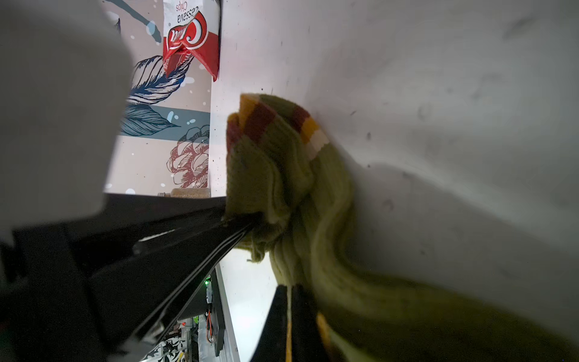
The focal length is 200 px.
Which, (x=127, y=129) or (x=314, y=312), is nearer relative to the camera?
(x=314, y=312)

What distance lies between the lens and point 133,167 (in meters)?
0.563

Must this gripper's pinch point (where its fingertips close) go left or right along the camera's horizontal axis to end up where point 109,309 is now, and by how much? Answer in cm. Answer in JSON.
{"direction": "left", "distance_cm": 5.1}

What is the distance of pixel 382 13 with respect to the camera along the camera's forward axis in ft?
0.221

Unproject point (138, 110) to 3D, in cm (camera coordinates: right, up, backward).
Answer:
(-39.2, 16.5, -53.0)

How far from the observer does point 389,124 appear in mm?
66

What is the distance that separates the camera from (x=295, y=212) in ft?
0.330

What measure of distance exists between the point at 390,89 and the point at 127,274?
102 mm

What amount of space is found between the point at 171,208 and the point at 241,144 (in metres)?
0.041

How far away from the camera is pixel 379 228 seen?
0.071 metres

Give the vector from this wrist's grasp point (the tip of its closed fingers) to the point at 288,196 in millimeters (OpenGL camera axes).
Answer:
(1, 42, -3)

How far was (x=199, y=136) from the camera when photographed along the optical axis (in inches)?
23.91

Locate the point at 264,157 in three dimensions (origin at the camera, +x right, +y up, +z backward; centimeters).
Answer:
(-1.1, 0.9, -9.4)

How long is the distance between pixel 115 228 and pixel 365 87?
10.3 centimetres

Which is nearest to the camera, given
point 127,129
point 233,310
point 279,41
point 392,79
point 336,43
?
point 392,79

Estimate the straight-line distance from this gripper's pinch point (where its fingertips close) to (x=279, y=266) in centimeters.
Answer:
2.1

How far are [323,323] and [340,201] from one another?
4.3 centimetres

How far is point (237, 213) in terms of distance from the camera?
0.357 feet

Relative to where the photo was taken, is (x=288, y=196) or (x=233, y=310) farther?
(x=233, y=310)

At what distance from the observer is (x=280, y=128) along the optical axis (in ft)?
0.306

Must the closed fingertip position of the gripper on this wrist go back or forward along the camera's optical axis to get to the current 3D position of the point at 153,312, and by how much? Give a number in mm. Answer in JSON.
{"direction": "back", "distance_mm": 29}

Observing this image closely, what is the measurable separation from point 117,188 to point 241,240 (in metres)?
0.629

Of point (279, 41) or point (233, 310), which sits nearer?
point (279, 41)

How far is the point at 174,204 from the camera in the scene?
94 millimetres

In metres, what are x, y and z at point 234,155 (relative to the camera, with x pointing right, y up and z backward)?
(-0.026, 0.010, -0.097)

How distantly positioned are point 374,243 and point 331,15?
0.092 metres

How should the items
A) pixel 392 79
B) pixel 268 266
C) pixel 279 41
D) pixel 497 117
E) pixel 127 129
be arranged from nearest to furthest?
1. pixel 497 117
2. pixel 392 79
3. pixel 279 41
4. pixel 268 266
5. pixel 127 129
